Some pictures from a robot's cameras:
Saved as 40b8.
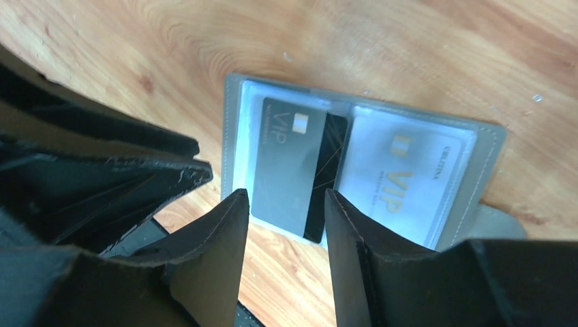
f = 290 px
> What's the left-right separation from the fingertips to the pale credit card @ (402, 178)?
6.9 centimetres to the right
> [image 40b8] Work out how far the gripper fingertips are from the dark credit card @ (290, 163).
Approx. 3.9 centimetres
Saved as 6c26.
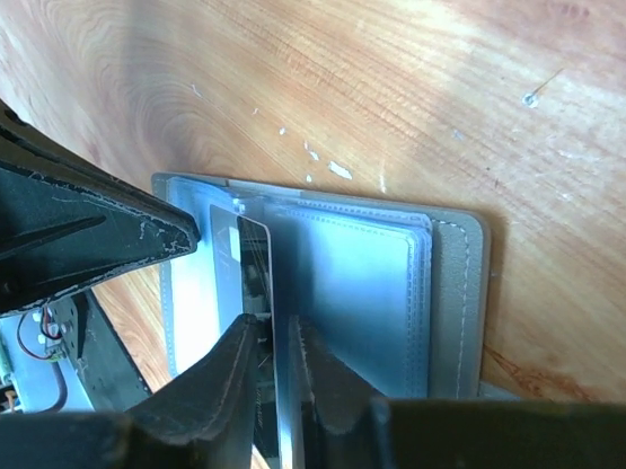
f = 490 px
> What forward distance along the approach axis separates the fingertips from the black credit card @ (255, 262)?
Approx. 2.1 centimetres
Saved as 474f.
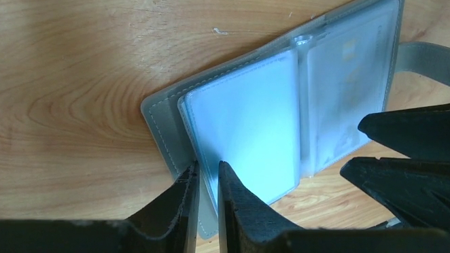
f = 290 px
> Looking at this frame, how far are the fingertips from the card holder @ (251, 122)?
Approx. 3.1 centimetres
